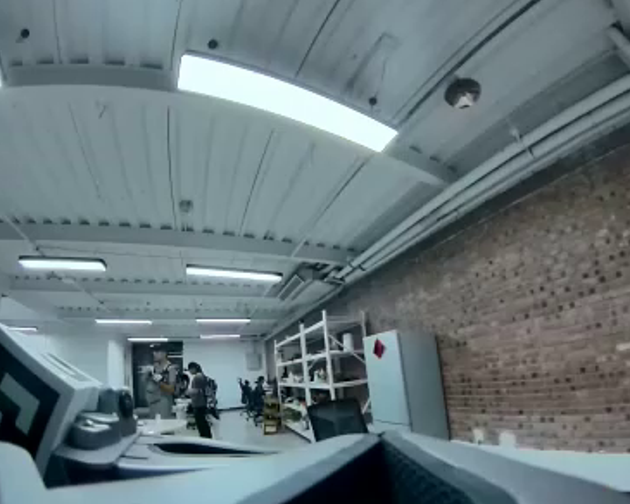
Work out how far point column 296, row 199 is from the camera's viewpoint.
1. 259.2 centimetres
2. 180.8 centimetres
1

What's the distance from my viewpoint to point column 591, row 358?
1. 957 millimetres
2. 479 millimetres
1

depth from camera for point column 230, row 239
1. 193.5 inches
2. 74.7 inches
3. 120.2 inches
3

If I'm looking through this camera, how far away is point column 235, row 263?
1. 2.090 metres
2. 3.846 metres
2

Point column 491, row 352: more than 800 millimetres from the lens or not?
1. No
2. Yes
2

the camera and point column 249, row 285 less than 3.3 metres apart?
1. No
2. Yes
1

